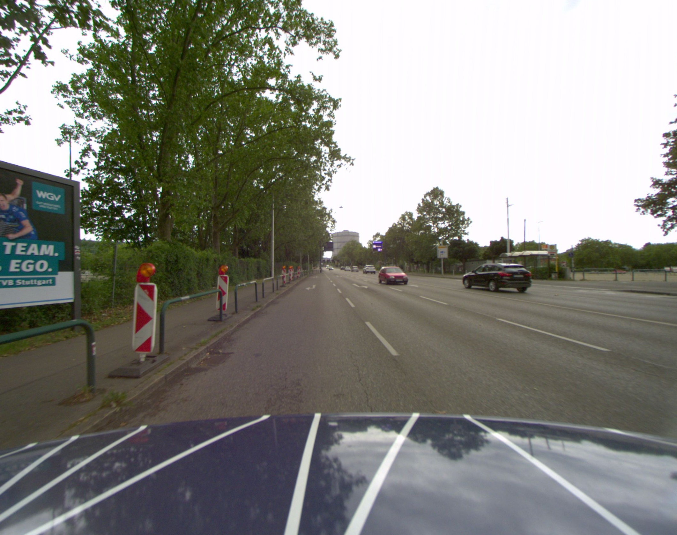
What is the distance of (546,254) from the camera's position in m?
28.5

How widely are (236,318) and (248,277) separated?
59.2 feet

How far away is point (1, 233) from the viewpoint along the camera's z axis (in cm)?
489

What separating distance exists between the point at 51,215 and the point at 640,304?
61.9 ft

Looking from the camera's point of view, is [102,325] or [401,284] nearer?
[102,325]

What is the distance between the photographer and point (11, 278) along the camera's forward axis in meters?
5.04

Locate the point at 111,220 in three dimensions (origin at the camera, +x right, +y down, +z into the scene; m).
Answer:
(-20.37, -4.18, 24.64)

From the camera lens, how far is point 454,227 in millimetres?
46483

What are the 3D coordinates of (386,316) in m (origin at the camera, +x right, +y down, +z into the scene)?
(1.46, 1.53, 9.23)

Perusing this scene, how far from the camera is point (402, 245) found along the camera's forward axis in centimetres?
6592

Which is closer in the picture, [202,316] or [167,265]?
[202,316]

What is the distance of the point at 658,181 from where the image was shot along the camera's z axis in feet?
70.0

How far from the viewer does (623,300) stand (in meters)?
13.2

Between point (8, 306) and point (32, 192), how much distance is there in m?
2.25

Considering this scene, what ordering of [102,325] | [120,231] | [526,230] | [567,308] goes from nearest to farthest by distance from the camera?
1. [102,325]
2. [567,308]
3. [120,231]
4. [526,230]

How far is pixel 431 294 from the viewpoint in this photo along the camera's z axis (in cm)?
1505

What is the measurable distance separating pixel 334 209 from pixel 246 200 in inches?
1569

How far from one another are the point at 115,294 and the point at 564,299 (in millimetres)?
17793

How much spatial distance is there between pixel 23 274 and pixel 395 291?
50.8ft

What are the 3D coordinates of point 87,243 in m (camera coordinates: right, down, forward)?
(-6.94, -0.65, 7.55)

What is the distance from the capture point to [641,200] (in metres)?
22.8

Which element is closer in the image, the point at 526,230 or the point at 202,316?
the point at 202,316

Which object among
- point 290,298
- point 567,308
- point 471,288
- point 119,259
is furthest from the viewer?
point 471,288
